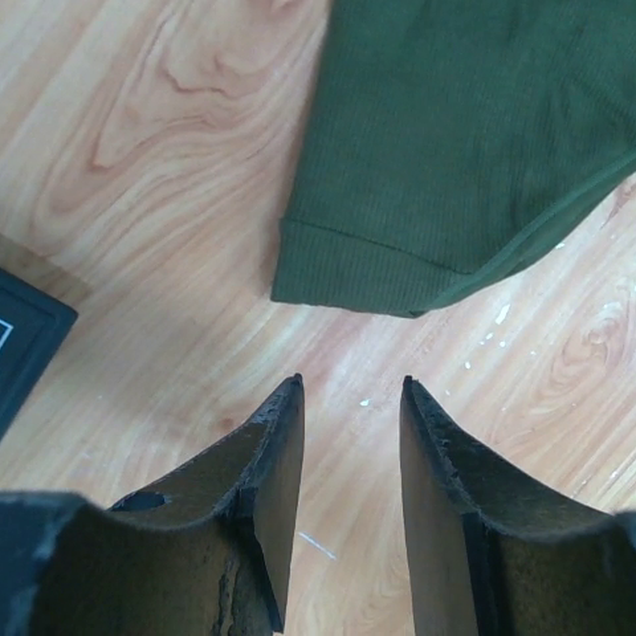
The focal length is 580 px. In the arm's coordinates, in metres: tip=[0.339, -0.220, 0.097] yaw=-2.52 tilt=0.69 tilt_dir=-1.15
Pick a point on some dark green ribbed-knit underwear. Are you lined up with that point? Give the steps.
Dark green ribbed-knit underwear: at (497, 105)
Spot straight below the gripper: (317, 321)
Gap right in the picture: about 0.068 m
Gap up in the picture: about 0.084 m
Picture right, in the arm's axes = (cos(yaw), sin(yaw)) = (cos(-2.52), sin(-2.52)) = (-0.813, -0.582)
Picture up, in the arm's axes = (-sin(yaw), cos(yaw)) = (0.582, -0.813)
Move = gap right * picture right + gap up * picture up = 0.068 * (-0.813, -0.582) + 0.084 * (0.582, -0.813) = (-0.006, -0.108) m
New position = tip + move = (0.339, -0.220) + (-0.006, -0.108) = (0.333, -0.328) m
Length of the move = sqrt((-0.006)^2 + (-0.108)^2) = 0.108 m
Lined up (within 0.02 m)? 0.108 >= 0.02, so no
